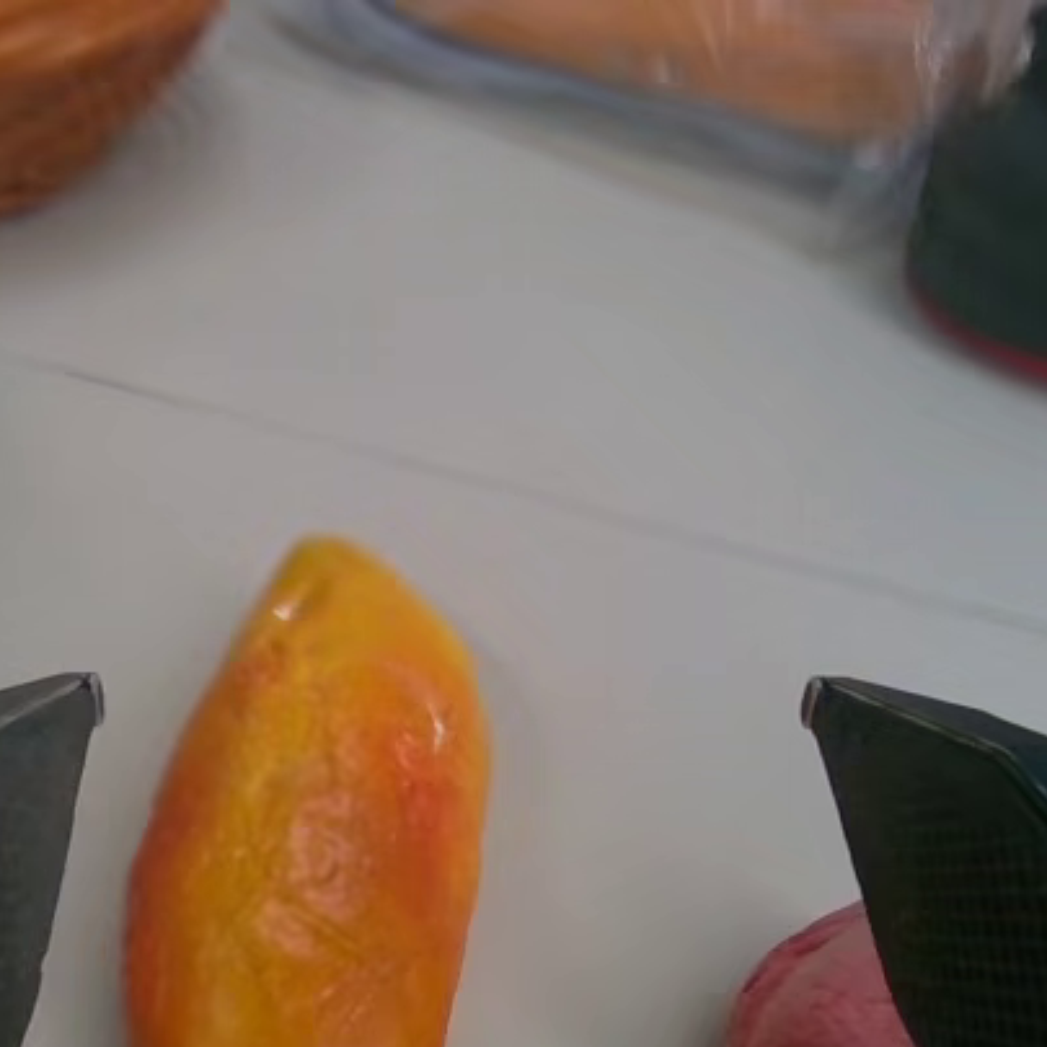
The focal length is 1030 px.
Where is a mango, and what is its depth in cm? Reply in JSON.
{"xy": [301, 903], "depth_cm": 14.5}
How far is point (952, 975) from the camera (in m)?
0.076
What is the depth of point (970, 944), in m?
0.074
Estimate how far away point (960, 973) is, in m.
0.075
